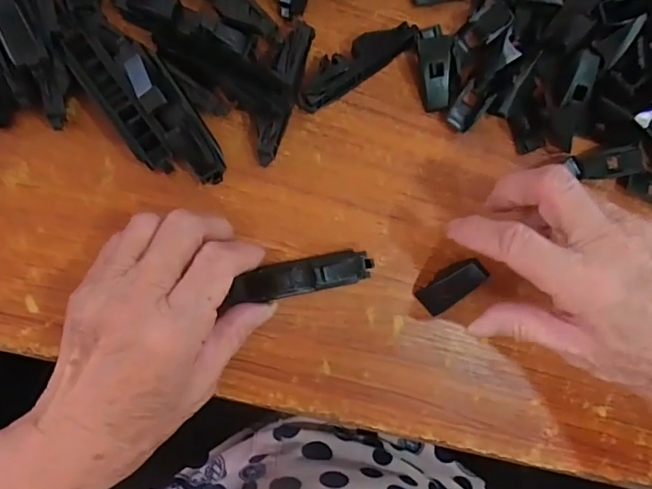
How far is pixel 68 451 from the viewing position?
21.2cm

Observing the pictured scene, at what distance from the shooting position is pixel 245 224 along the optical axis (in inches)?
10.97

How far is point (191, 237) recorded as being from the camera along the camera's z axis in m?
0.229

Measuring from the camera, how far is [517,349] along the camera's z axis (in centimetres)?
30.6

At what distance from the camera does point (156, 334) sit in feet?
0.684

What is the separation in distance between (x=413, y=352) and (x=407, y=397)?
0.026 meters

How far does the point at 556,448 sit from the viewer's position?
308 mm

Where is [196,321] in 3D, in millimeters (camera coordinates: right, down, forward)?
(-57, 34, 219)

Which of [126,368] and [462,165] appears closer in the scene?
[126,368]

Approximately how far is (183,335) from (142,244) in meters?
0.048

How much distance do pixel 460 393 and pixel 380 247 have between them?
0.327 feet

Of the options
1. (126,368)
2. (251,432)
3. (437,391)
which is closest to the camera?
(126,368)

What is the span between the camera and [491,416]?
0.302m

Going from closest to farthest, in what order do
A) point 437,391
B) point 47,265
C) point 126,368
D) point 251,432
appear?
1. point 126,368
2. point 47,265
3. point 437,391
4. point 251,432

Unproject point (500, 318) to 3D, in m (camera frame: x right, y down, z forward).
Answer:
(0.090, 0.038, 0.258)

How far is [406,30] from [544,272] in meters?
0.156

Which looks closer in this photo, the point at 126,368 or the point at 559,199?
the point at 126,368

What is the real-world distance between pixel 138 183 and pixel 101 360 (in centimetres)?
10.0

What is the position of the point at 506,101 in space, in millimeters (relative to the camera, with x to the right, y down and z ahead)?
(107, -85, 297)

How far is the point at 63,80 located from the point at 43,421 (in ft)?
0.542

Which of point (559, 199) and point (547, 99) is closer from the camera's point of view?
point (559, 199)

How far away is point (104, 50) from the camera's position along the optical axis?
0.250m

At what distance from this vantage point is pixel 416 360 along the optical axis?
0.971 ft
